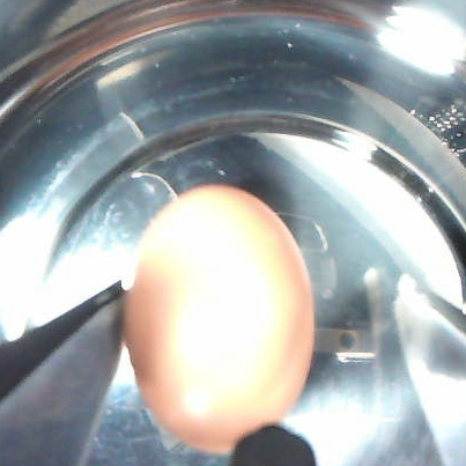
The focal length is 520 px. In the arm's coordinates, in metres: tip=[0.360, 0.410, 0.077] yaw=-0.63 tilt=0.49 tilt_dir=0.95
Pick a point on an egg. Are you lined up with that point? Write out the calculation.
Egg: pixel (219, 313)
Where the gripper would land: (264, 291)
Gap right in the picture ≈ -0.008 m
Gap up in the picture ≈ -0.002 m
Picture right, in the arm's axes = (cos(yaw), sin(yaw)) = (cos(-0.63), sin(-0.63)) = (0.808, -0.589)
Picture up, in the arm's axes = (-sin(yaw), cos(yaw)) = (0.589, 0.808)
Move = gap right × picture right + gap up × picture up = -0.008 × (0.808, -0.589) + (-0.002) × (0.589, 0.808) = (-0.008, 0.003) m
Target = tip + move = (0.360, 0.410) + (-0.008, 0.003) = (0.352, 0.413) m
Distance to move = √((-0.008)² + 0.003²) = 0.009 m
Lined up (within 0.02 m)? 0.009 < 0.02, so yes
